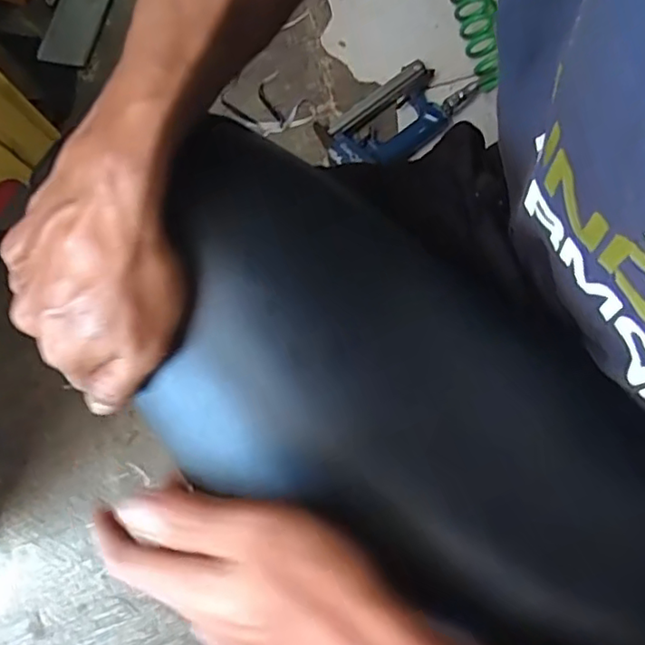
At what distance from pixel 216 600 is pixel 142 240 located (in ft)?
0.537

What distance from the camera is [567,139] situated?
0.953 ft

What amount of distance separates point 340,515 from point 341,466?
24mm

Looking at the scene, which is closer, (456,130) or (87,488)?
(456,130)

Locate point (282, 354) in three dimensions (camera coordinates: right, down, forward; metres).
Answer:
(-0.021, 0.017, 0.311)

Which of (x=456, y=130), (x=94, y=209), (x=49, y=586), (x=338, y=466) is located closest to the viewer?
(x=94, y=209)

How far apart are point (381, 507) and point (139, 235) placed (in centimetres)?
18.0

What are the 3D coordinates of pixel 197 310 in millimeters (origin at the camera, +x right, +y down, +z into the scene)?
(-64, -6, 303)

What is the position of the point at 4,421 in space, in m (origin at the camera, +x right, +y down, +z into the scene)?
(-0.410, 0.128, 0.763)

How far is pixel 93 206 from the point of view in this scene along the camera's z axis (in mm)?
272

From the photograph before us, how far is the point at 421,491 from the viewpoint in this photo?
31.1cm

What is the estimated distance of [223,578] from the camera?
0.822ft

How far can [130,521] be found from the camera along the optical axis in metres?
0.261

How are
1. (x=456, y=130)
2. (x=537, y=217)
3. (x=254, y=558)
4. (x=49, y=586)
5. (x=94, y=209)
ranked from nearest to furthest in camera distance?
(x=254, y=558) < (x=94, y=209) < (x=537, y=217) < (x=456, y=130) < (x=49, y=586)

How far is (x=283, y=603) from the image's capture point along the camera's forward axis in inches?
9.44

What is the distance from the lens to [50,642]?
2.252 ft

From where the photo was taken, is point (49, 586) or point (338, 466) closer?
point (338, 466)

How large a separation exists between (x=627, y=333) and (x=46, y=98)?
2.759 feet

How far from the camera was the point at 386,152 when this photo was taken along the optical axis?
2.682 feet

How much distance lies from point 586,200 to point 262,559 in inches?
8.82

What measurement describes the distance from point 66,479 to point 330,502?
0.559m

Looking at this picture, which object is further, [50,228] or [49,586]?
[49,586]

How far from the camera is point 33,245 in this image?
29.1cm
